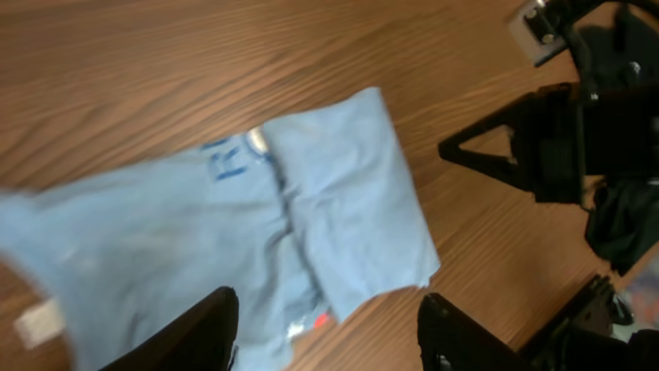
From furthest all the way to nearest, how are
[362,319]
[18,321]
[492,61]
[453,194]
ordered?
[492,61], [453,194], [362,319], [18,321]

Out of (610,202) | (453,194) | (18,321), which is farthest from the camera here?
(610,202)

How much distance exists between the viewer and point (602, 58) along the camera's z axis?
1.930 ft

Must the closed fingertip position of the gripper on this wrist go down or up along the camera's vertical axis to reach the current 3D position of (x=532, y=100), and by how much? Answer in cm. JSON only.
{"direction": "up", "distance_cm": 9.2}

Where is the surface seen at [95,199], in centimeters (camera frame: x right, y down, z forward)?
(-20.5, 1.1, 28.9)

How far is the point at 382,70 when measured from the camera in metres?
0.42

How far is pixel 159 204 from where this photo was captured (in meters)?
0.31

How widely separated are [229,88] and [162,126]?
0.08m

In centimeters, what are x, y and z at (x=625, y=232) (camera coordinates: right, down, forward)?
(49.3, 7.7, 55.4)

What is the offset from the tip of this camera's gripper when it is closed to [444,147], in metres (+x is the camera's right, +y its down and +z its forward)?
(0.098, -0.067, 0.191)

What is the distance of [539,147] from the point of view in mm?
223

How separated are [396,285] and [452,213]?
13.5 cm

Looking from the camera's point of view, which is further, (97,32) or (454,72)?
(454,72)

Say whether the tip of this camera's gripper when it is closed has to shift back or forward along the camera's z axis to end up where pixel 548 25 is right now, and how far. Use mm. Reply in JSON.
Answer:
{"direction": "forward", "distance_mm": 113}

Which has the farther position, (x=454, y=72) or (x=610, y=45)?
(x=610, y=45)

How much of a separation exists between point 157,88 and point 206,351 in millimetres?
307

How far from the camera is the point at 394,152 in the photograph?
41.1 cm

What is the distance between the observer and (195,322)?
0.229 feet

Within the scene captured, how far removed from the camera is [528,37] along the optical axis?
0.22 meters

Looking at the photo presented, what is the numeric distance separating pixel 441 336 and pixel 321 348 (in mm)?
318

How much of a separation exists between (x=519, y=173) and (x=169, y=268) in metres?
0.31

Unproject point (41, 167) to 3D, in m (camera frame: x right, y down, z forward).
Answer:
(-0.242, -0.016, 0.277)

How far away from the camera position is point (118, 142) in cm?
30.0

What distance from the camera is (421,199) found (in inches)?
16.87

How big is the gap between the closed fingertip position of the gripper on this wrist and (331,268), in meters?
0.26

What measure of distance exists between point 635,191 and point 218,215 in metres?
0.69

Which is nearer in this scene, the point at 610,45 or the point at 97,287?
the point at 97,287
